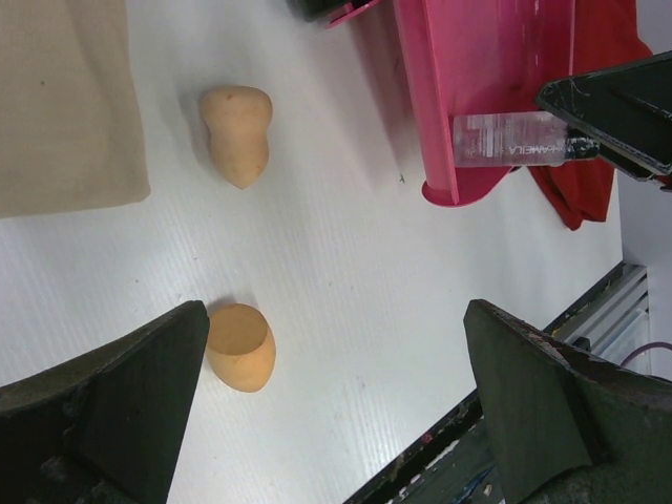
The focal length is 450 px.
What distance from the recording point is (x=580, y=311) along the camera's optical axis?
1.872 feet

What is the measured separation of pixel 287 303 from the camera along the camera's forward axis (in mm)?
306

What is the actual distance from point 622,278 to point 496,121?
504mm

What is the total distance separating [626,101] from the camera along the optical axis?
9.17 inches

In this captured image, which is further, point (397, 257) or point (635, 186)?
point (635, 186)

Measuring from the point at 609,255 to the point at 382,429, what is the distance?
0.42 meters

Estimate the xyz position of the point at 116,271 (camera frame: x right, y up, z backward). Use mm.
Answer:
(-117, -10, -241)

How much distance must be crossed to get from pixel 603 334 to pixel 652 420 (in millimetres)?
641

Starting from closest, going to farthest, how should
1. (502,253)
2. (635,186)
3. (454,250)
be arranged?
(454,250) < (502,253) < (635,186)

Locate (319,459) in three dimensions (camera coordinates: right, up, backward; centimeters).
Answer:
(-1.2, -15.4, -33.6)

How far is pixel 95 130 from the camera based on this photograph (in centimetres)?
21.4

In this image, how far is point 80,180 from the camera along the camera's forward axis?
21.6cm

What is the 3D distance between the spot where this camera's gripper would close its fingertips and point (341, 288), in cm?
18.5

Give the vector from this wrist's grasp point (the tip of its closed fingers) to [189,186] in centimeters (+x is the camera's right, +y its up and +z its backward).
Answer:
(-8.4, 5.7, -11.1)

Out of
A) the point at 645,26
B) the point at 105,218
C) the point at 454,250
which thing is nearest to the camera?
the point at 105,218

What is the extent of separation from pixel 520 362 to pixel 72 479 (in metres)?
0.09

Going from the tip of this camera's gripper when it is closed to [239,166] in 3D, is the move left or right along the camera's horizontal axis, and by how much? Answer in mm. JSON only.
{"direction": "left", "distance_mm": 53}

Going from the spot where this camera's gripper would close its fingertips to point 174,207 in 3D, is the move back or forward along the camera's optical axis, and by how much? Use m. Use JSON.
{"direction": "forward", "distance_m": 0.107}

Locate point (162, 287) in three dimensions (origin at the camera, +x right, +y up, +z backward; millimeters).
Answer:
(-98, -20, -256)

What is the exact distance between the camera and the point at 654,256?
666mm

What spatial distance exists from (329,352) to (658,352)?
2.137ft

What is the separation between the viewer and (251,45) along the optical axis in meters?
0.27

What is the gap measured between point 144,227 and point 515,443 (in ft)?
0.69

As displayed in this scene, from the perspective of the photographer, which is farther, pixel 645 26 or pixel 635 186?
pixel 635 186

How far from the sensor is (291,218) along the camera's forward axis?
30.2 centimetres

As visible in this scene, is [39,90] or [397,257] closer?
[39,90]

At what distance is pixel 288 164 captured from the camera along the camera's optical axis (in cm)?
29.7
